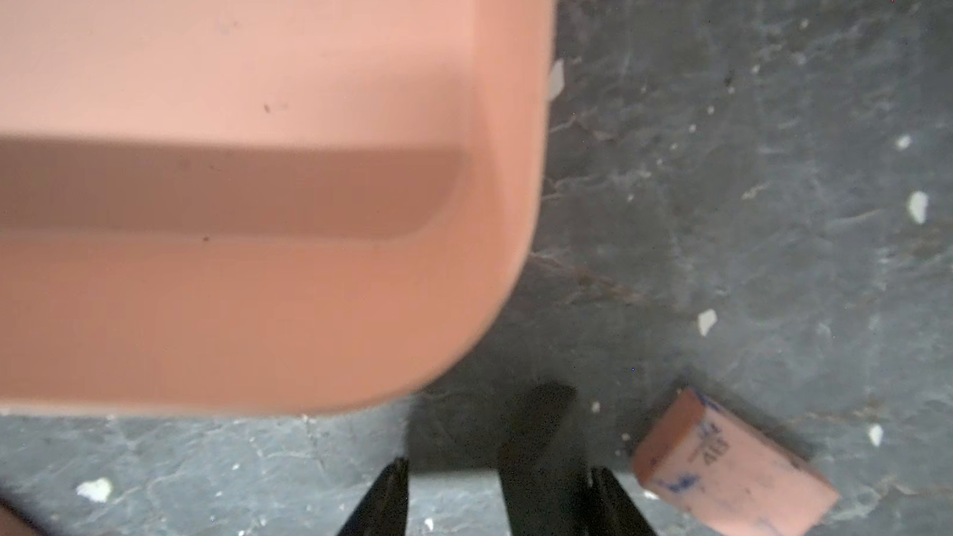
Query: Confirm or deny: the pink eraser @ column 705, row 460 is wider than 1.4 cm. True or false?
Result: true
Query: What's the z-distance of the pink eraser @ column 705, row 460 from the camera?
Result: Its depth is about 9.4 cm.
